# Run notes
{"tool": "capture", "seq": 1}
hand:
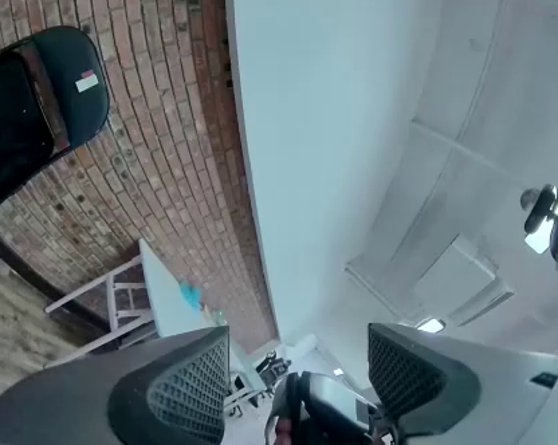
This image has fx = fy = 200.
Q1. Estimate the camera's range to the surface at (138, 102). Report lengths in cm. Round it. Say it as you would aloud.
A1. sixty-seven centimetres

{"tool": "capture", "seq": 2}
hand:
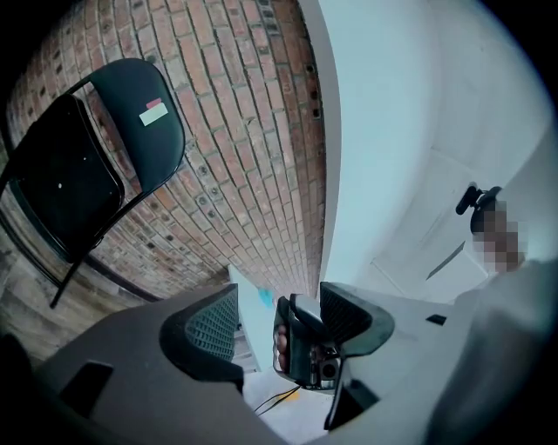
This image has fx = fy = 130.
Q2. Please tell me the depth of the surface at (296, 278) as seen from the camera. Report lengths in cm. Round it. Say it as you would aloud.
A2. one hundred thirty-five centimetres

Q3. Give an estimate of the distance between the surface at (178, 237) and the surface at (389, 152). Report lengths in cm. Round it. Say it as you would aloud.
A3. one hundred nineteen centimetres

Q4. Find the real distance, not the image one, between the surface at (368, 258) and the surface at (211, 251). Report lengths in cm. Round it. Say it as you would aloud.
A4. two hundred thirty-five centimetres

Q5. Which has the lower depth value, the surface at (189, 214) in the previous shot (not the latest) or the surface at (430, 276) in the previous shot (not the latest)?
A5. the surface at (189, 214) in the previous shot (not the latest)

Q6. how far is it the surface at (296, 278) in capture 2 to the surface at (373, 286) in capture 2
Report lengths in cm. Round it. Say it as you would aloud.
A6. two hundred fifty-five centimetres

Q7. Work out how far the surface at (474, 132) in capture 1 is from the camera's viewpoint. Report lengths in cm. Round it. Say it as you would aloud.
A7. one hundred fourteen centimetres

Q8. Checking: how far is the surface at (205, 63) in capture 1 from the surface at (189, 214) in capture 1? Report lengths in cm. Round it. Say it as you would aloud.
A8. seventy-six centimetres

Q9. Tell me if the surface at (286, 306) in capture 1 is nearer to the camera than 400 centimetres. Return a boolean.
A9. true

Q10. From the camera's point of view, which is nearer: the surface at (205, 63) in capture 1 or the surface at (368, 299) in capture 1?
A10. the surface at (205, 63) in capture 1

